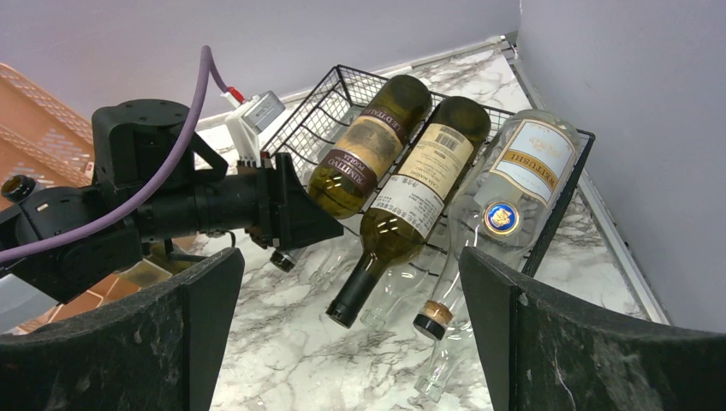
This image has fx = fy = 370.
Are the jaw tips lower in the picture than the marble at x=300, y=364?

no

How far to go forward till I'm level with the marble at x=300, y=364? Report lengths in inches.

3.1 inches

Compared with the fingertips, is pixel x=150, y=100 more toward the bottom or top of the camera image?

top

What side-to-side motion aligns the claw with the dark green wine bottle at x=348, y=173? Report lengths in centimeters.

left: 1.3 centimeters

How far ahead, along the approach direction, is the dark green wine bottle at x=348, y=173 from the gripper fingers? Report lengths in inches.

8.7 inches

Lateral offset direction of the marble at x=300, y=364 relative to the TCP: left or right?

left

